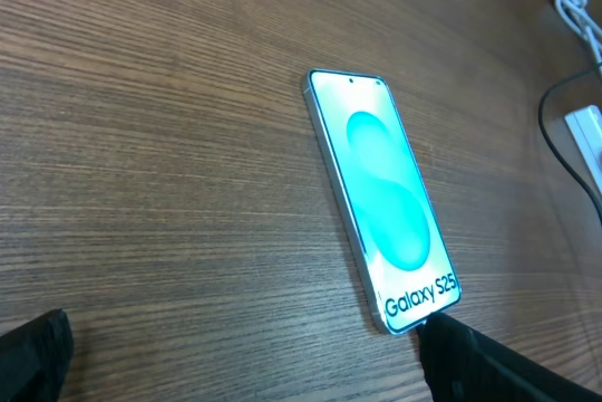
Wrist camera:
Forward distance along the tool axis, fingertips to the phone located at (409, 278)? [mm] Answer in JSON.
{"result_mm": 83}

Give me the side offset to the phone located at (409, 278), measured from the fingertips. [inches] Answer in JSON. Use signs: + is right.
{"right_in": 3.3}

